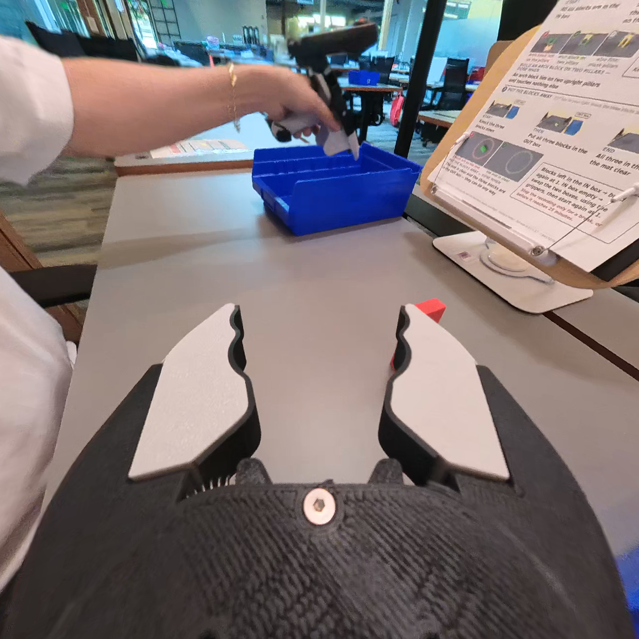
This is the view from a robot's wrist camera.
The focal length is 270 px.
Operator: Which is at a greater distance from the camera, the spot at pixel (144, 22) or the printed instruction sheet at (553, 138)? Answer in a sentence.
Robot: Given the spot at pixel (144, 22) and the printed instruction sheet at (553, 138), the farther one from the lens is the spot at pixel (144, 22).
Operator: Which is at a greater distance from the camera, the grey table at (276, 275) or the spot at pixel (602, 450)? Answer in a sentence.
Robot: Given the grey table at (276, 275) and the spot at pixel (602, 450), the farther one from the lens is the grey table at (276, 275).
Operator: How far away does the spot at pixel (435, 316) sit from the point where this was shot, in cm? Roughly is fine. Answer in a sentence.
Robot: The range from the camera to the spot at pixel (435, 316) is 25 centimeters.
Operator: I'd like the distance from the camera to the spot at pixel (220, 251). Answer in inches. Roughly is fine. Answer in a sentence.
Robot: Relative to the camera, the spot at pixel (220, 251) sits at a depth of 18 inches.
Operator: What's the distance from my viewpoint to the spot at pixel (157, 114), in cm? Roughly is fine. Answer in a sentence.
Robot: The camera is separated from the spot at pixel (157, 114) by 34 centimeters.
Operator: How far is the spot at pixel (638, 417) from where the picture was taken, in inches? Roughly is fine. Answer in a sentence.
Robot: Along the camera's viewing axis, the spot at pixel (638, 417) is 11 inches out.
